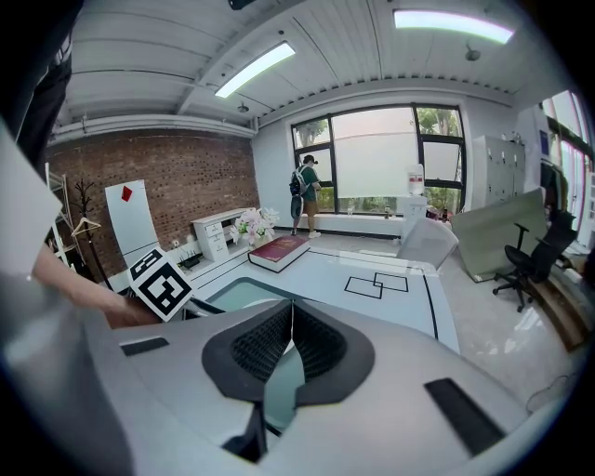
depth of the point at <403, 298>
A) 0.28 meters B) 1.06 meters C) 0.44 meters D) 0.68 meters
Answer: A) 0.28 meters
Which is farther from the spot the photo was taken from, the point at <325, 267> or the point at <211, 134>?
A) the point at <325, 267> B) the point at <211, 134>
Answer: B) the point at <211, 134>
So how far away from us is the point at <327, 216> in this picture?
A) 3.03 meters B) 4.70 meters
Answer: A) 3.03 meters
